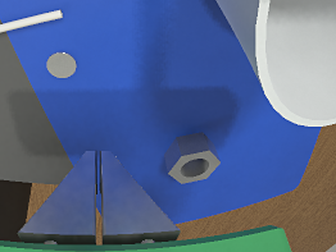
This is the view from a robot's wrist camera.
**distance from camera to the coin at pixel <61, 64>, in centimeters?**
16.9

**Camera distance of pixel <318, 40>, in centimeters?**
12.7

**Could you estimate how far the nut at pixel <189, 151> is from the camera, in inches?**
8.9

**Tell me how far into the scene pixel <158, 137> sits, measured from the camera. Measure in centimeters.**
23.5

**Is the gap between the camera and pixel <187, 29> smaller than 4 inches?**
nope

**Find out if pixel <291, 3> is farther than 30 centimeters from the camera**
nope

